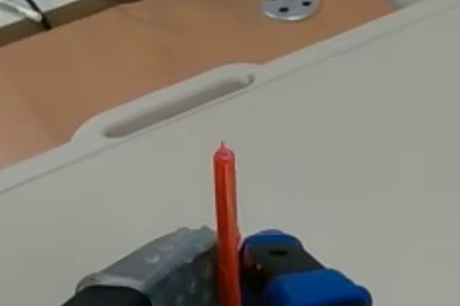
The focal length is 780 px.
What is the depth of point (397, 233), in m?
0.413
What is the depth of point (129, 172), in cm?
43.9
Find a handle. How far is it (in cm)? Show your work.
Pixel: (127, 119)
Edge pixels: (73, 142), (254, 67)
Span in the image = sqrt((254 - 73)^2 + (142 - 67)^2) = 196 px
Actual span: about 12.5 cm
Distance = focal length * actual span / span in the image = 780 * 12.5 / 196 = 49.7 cm
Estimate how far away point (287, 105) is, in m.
0.476
